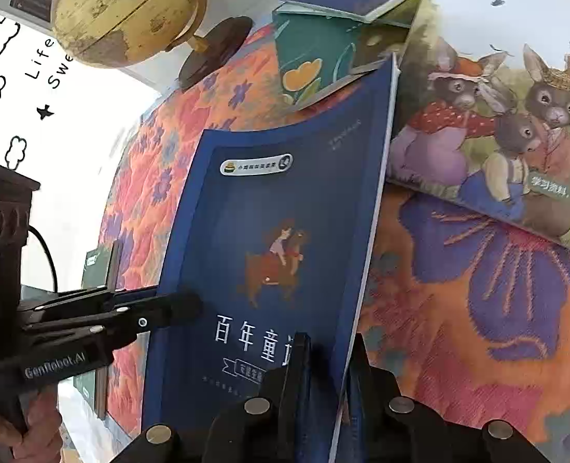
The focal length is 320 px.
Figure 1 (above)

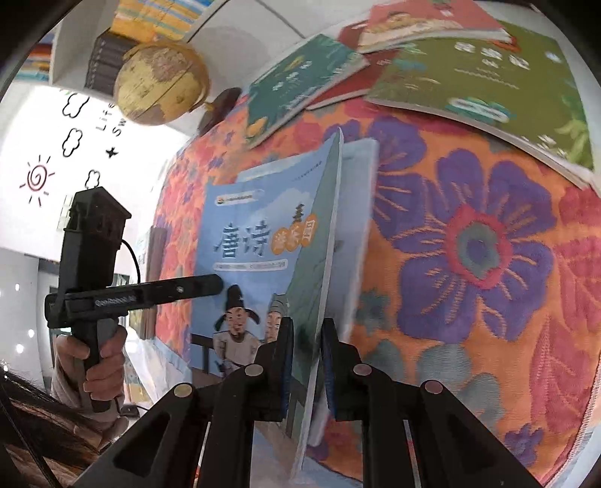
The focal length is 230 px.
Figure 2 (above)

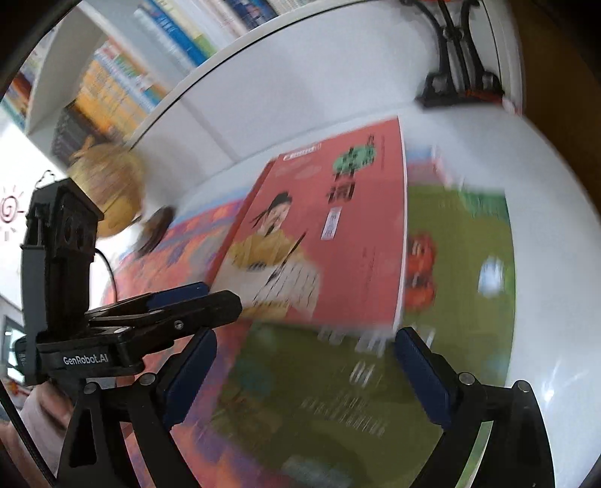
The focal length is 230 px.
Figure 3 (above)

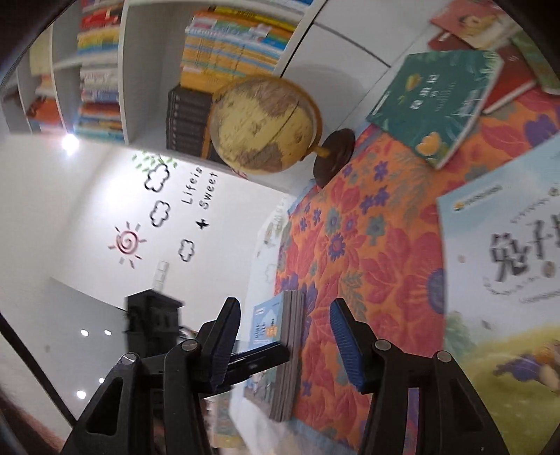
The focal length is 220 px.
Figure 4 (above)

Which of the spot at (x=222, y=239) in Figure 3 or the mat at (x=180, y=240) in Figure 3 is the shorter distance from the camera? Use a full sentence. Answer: Of the mat at (x=180, y=240) in Figure 3 and the spot at (x=222, y=239) in Figure 3, the one nearer the lens is the spot at (x=222, y=239) in Figure 3.
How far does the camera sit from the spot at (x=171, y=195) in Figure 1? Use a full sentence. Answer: The estimated depth of the spot at (x=171, y=195) in Figure 1 from the camera is 304 millimetres.
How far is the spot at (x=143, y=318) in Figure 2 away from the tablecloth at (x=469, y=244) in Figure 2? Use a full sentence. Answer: Measured in 3D, the distance from the spot at (x=143, y=318) in Figure 2 to the tablecloth at (x=469, y=244) in Figure 2 is 475 millimetres.
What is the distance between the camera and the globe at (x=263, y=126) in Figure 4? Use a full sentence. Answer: The camera depth at the globe at (x=263, y=126) in Figure 4 is 283 millimetres.
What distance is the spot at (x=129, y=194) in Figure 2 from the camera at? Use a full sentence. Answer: The depth of the spot at (x=129, y=194) in Figure 2 is 1255 millimetres.
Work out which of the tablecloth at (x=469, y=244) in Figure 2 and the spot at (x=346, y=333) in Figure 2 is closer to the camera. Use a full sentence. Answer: Between the tablecloth at (x=469, y=244) in Figure 2 and the spot at (x=346, y=333) in Figure 2, the one more in the foreground is the tablecloth at (x=469, y=244) in Figure 2.
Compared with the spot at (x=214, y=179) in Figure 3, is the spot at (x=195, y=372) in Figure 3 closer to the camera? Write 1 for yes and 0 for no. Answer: 1
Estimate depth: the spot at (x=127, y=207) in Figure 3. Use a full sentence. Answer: The spot at (x=127, y=207) in Figure 3 has a depth from the camera of 316 millimetres.
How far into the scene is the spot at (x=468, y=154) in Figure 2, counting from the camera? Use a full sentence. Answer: The estimated depth of the spot at (x=468, y=154) in Figure 2 from the camera is 99 millimetres.
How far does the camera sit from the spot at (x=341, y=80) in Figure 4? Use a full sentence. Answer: Along the camera's viewing axis, the spot at (x=341, y=80) in Figure 4 is 326 millimetres out.
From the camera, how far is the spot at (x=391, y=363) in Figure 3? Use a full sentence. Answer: The spot at (x=391, y=363) in Figure 3 has a depth from the camera of 100 millimetres.
